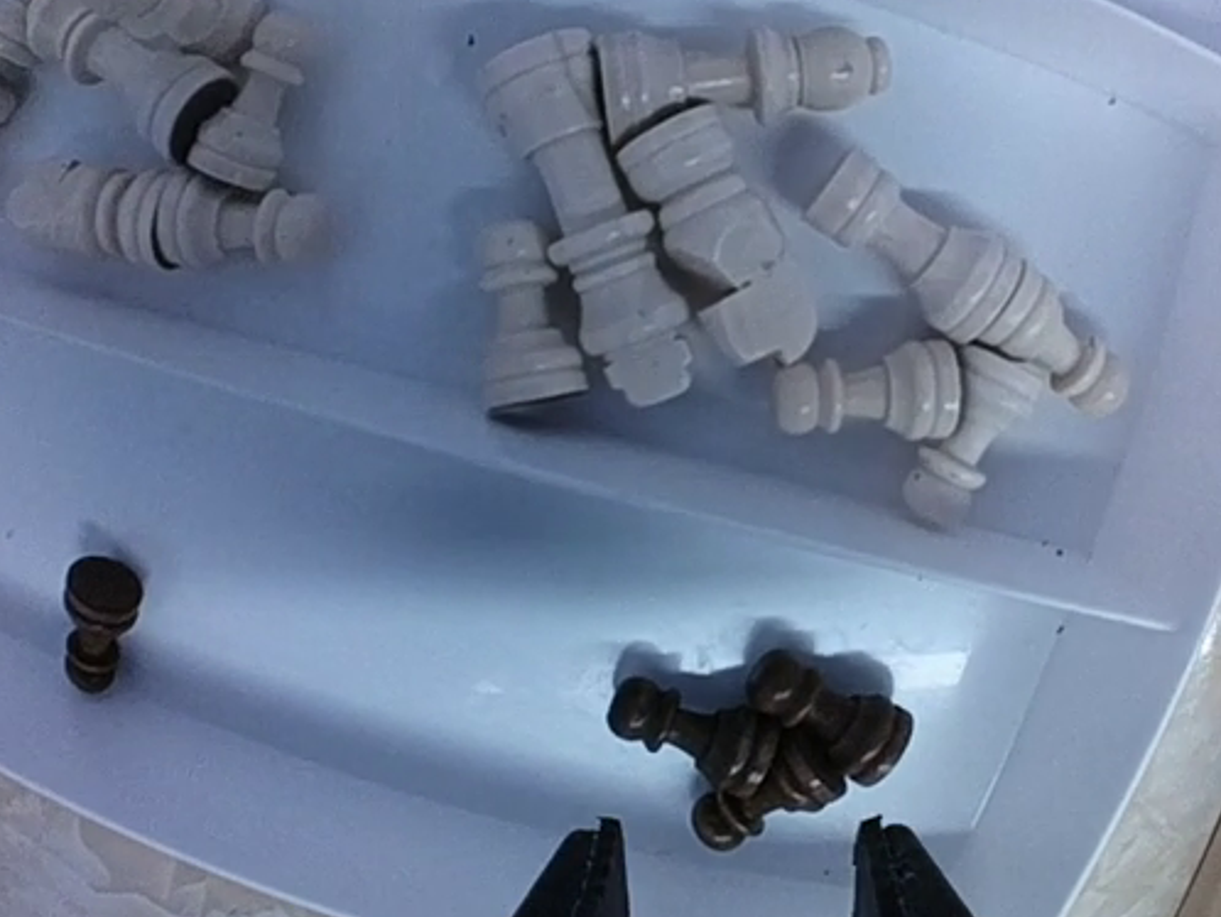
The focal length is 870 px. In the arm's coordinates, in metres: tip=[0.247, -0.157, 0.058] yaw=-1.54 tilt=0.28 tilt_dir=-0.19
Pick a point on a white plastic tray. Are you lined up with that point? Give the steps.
White plastic tray: pixel (408, 587)
Where the gripper would land: (716, 673)
Offset right in the picture ~ -0.053 m
Offset up in the picture ~ 0.017 m
Picture right, in the arm's axes = (cos(yaw), sin(yaw)) = (cos(-1.54), sin(-1.54)) = (0.031, -1.000)
Picture up, in the arm's axes = (-sin(yaw), cos(yaw)) = (1.000, 0.031)
Move = offset right * picture right + offset up * picture up = -0.053 * (0.031, -1.000) + 0.017 * (1.000, 0.031) = (0.015, 0.054) m
New position = tip + move = (0.247, -0.157) + (0.015, 0.054) = (0.262, -0.103) m
Length of the move = sqrt(0.015**2 + 0.054**2) = 0.056 m
Lined up (within 0.02 m)? 0.056 >= 0.02, so no
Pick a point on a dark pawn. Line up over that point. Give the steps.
Dark pawn: pixel (864, 734)
Where the gripper would land: (716, 673)
Offset right in the picture ~ 0.024 m
Offset up in the picture ~ -0.007 m
Picture right, in the arm's axes = (cos(yaw), sin(yaw)) = (cos(-1.54), sin(-1.54)) = (0.031, -1.000)
Picture up, in the arm's axes = (-sin(yaw), cos(yaw)) = (1.000, 0.031)
Move = offset right * picture right + offset up * picture up = 0.024 * (0.031, -1.000) + (-0.007) * (1.000, 0.031) = (-0.006, -0.024) m
New position = tip + move = (0.247, -0.157) + (-0.006, -0.024) = (0.241, -0.181) m
Length of the move = sqrt((-0.006)**2 + (-0.024)**2) = 0.025 m
Lined up before moving (within 0.02 m)? 0.025 >= 0.02, so no
